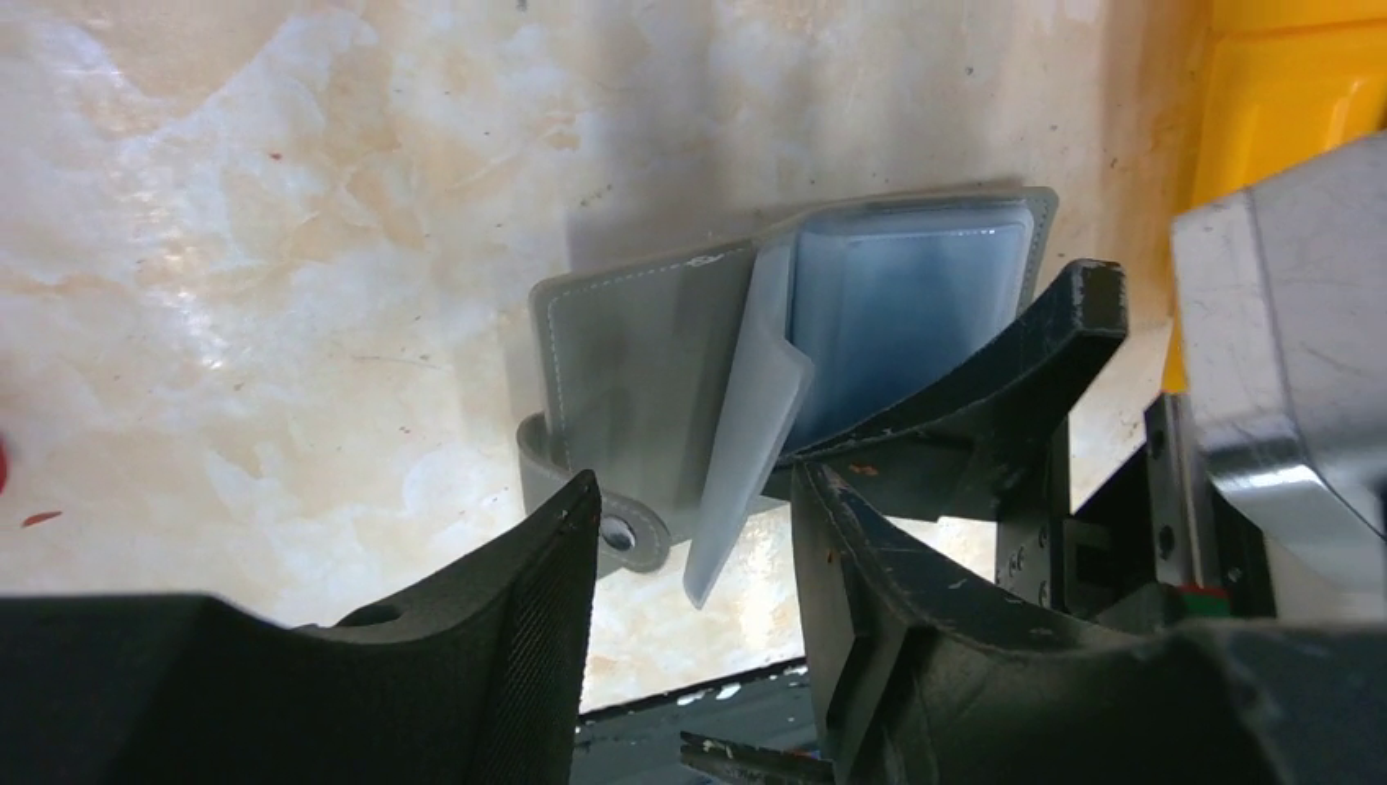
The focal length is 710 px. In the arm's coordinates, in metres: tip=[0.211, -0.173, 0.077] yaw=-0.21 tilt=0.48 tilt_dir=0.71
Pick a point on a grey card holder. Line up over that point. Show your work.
Grey card holder: at (715, 347)
Where the gripper would land: (649, 382)
Gap right in the image ≈ 0.019 m
Gap up in the image ≈ 0.006 m
Image right, in the arm's axes = (cos(yaw), sin(yaw)) = (cos(-0.21), sin(-0.21)) = (0.978, -0.208)
Image up, in the arm's axes = (-sin(yaw), cos(yaw)) = (0.208, 0.978)
Move = gap right × image right + gap up × image up = 0.019 × (0.978, -0.208) + 0.006 × (0.208, 0.978) = (0.020, 0.002) m
New position = tip + move = (0.211, -0.173) + (0.020, 0.002) = (0.231, -0.171) m
Distance to move = √(0.020² + 0.002²) = 0.02010 m
Lined up to begin with (within 0.02 m)? 0.02010 ≥ 0.02, so no
